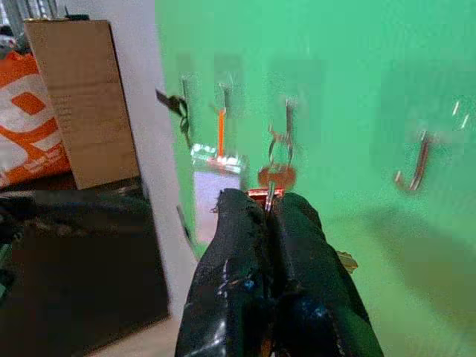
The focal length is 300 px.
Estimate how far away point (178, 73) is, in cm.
35.0
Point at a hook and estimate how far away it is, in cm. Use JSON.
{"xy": [419, 174], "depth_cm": 11.2}
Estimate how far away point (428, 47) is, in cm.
10.2
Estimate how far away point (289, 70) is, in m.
0.171
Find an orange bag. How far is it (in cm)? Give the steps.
Position in the image: (32, 149)
Edge pixels: (6, 56), (35, 178)
Apparent size = sqrt((35 - 6)^2 + (178 - 56)^2) = 125 px
Actual size ≈ 30.9 cm
Depth = focal length * actual size / apparent size = 300 * 30.9 / 125 = 74.2 cm
